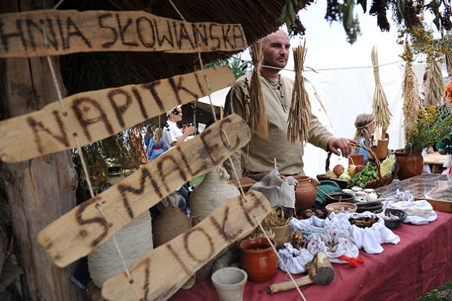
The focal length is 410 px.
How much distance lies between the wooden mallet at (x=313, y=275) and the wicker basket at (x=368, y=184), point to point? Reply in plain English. The Euclidean distance from the wooden mallet at (x=313, y=275) to the wicker basket at (x=368, y=184) measures 4.1 ft.
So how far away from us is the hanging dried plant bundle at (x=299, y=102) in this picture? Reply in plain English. Along the camera's viewing axis, the hanging dried plant bundle at (x=299, y=102) is 6.9 ft out.
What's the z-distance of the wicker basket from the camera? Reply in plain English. The z-distance from the camera to the wicker basket is 7.9 ft.
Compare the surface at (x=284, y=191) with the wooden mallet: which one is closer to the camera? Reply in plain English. Looking at the surface at (x=284, y=191) and the wooden mallet, the camera sits closer to the wooden mallet.
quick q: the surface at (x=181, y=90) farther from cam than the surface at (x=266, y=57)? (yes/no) No.
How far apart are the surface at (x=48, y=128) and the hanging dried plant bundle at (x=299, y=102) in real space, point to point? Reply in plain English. The direct distance between the surface at (x=48, y=128) and the hanging dried plant bundle at (x=299, y=102) works out to 4.7 ft.
